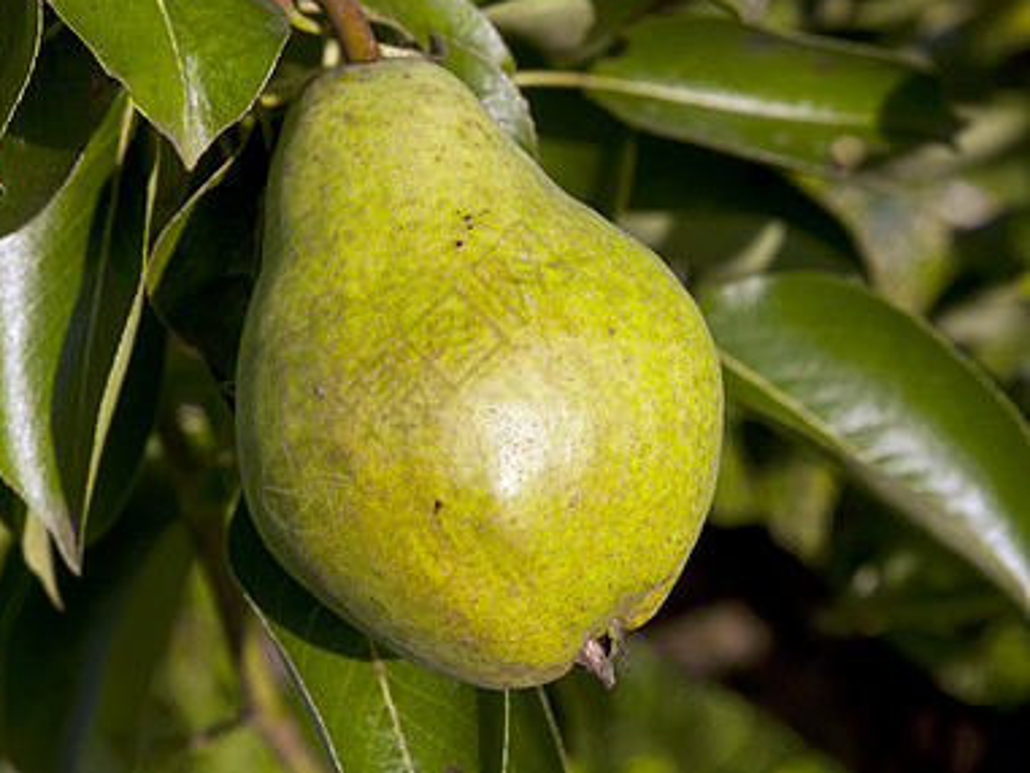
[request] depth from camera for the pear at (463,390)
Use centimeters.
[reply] 28.8
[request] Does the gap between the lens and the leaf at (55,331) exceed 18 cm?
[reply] yes
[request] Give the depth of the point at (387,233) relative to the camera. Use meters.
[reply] 0.310
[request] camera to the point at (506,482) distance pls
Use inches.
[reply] 11.3
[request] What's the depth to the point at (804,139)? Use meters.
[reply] 0.414
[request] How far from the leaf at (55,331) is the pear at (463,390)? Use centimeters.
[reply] 8.8
